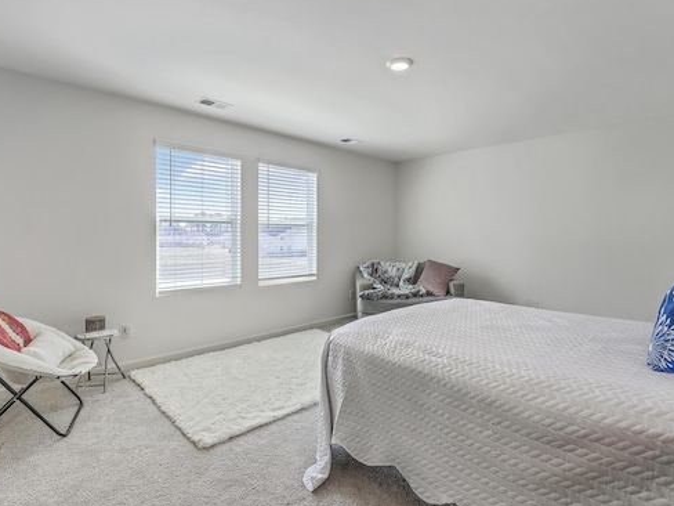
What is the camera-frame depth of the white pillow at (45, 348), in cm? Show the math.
Edge pixels: (22, 352), (74, 348)
True size across the line of sight ≈ 35.1 cm
Apparent size = √((74 − 22)² + (352 − 348)²) = 52 px
Focal length ≈ 360 px
Distance = focal length × true size ÷ apparent size = 360 × 35.1 ÷ 52 = 243.0 cm
